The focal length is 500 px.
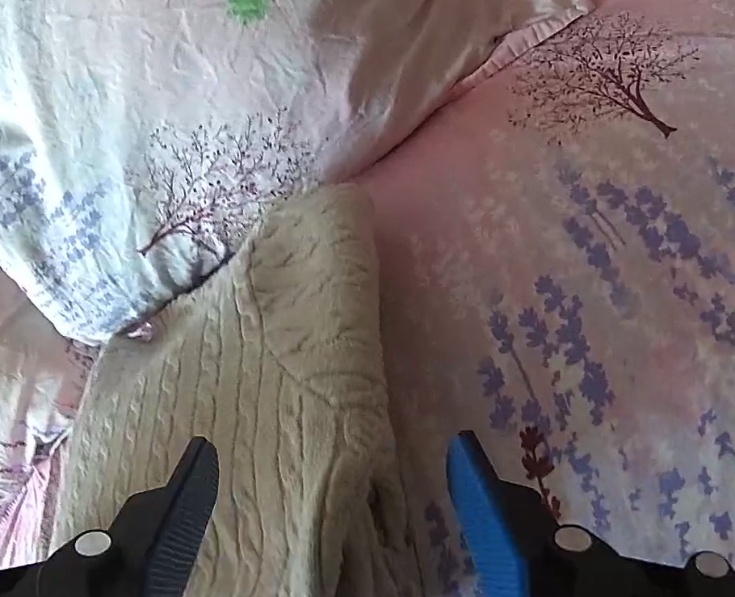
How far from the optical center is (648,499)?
117 millimetres

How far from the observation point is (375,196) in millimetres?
286

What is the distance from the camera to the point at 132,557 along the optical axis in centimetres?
6.9

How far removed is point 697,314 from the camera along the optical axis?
0.440 ft

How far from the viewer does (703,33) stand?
0.182 metres

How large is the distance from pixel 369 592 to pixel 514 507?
7.4cm

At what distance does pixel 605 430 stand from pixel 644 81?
0.167 metres

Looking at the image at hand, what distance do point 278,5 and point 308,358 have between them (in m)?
0.182

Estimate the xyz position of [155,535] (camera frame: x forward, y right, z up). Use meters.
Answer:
(0.074, -0.037, -0.041)

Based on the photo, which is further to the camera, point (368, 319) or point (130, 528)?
point (368, 319)

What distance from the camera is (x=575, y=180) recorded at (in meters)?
0.197

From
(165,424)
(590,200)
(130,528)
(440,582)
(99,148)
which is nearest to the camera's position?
(130,528)

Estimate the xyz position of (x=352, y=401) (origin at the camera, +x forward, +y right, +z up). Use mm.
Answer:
(161, -5, -34)

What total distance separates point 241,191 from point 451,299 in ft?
0.493

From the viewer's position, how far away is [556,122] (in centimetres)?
22.2

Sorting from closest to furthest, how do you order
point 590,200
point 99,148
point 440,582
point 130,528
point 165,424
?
point 130,528, point 440,582, point 590,200, point 165,424, point 99,148

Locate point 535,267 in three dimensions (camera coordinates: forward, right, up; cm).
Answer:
(18.8, 6.6, 1.2)

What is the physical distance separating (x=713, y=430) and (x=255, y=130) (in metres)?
0.254

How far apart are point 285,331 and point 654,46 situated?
229mm

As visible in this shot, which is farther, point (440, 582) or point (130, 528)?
point (440, 582)

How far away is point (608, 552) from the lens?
70 mm

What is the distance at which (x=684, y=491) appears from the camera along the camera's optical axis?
0.362ft

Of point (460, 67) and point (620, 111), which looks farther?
point (460, 67)
